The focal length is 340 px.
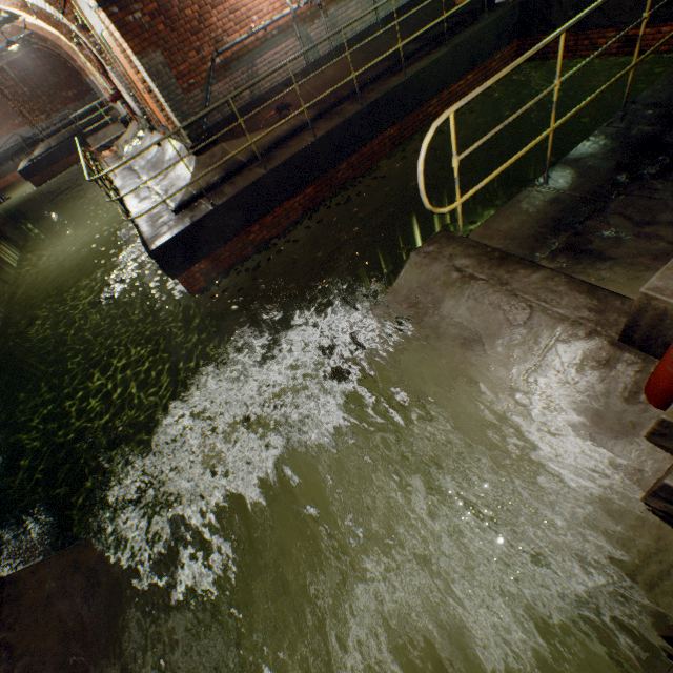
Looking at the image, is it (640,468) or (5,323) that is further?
(5,323)

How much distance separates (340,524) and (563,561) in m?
1.37

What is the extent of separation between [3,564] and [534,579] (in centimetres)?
730

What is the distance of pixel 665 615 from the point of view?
1.56 meters

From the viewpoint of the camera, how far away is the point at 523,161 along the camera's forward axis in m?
10.3

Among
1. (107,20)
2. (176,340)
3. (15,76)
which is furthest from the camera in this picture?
(15,76)

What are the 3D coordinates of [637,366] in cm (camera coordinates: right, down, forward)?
(175, 17, 195)

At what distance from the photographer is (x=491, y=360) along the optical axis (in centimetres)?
250

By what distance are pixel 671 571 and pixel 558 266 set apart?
6.71 ft

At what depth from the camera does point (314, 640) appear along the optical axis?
2.05 m

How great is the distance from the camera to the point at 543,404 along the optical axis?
2.21m

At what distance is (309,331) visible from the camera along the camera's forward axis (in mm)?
9461

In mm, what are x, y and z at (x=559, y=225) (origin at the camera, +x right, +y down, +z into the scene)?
(2101, -1043, 3164)

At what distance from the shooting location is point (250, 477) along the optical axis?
3.21m

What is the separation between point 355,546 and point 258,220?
6.30 metres

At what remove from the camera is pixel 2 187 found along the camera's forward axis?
29.2 metres

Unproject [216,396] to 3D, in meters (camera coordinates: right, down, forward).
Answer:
(-3.72, 1.87, 10.39)

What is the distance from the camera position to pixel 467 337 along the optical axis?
2.67m

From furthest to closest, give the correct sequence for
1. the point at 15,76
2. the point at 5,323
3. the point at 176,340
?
1. the point at 15,76
2. the point at 5,323
3. the point at 176,340

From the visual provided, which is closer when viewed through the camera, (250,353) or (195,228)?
(195,228)

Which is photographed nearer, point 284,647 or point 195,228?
point 284,647

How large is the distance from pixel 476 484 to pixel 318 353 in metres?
7.43

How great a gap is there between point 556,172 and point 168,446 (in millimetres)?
11250
